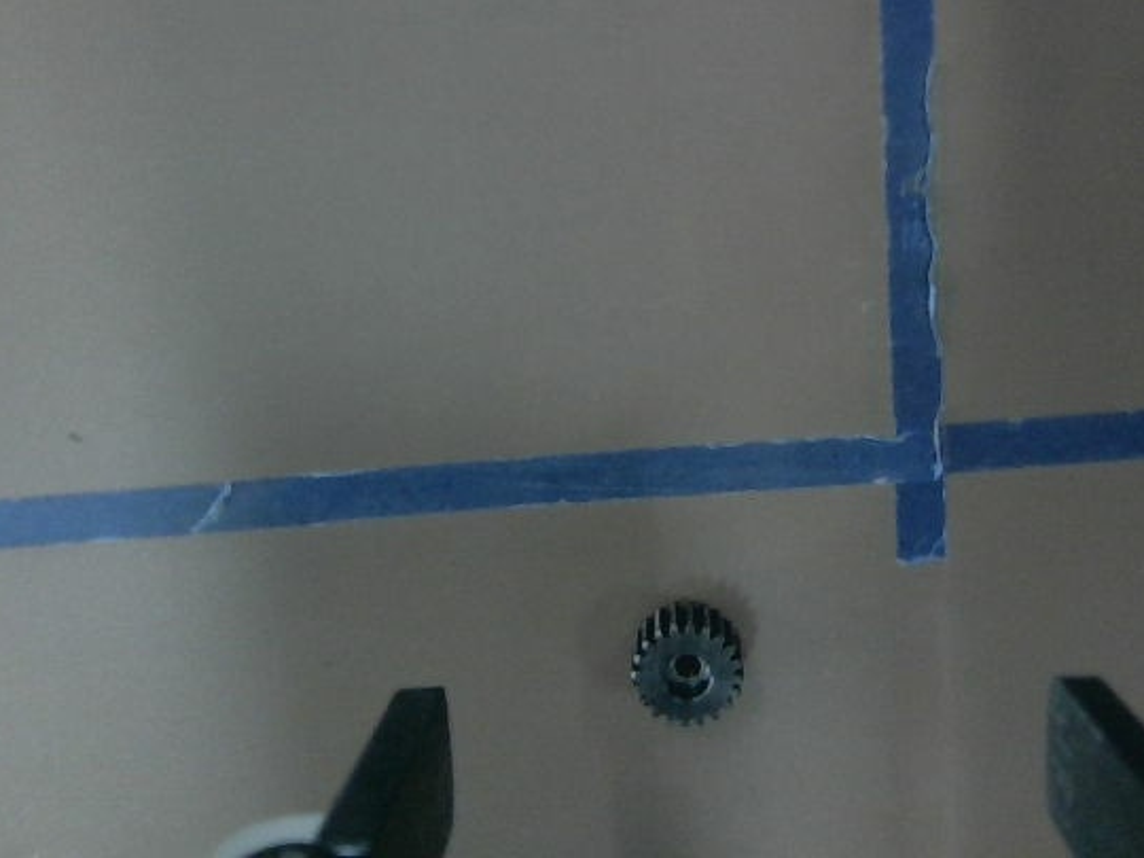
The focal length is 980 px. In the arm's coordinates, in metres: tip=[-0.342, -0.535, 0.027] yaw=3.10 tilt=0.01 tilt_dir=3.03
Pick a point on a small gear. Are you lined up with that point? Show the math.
Small gear: at (689, 655)
Going straight down, the gripper lands at: (726, 623)
Gap right in the picture ≈ -0.007 m
Gap up in the picture ≈ -0.005 m
Picture right, in the arm's axes = (cos(yaw), sin(yaw)) = (cos(3.10), sin(3.10)) = (-0.999, 0.042)
Picture up, in the arm's axes = (-sin(yaw), cos(yaw)) = (-0.042, -0.999)
Move = gap right × picture right + gap up × picture up = -0.007 × (-0.999, 0.042) + (-0.005) × (-0.042, -0.999) = (0.007, 0.005) m
New position = tip + move = (-0.342, -0.535) + (0.007, 0.005) = (-0.335, -0.530) m
Length of the move = √(0.007² + 0.005²) = 0.009 m
Lined up (within 0.02 m)? 0.009 < 0.02, so yes
